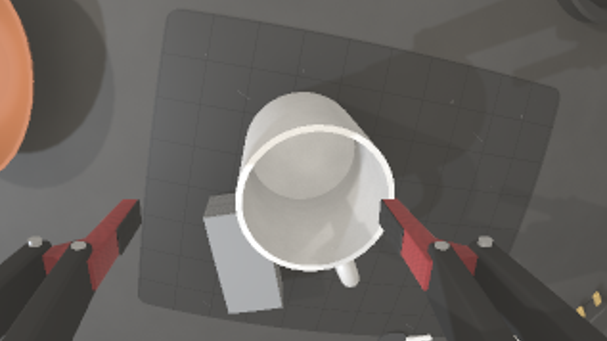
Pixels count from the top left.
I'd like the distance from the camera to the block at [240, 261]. The block at [240, 261] sits about 261 mm away.
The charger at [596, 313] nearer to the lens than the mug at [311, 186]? no
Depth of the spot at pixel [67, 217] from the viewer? 279 mm, roughly.
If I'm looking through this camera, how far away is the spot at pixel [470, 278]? Roughly 100 mm from the viewpoint.
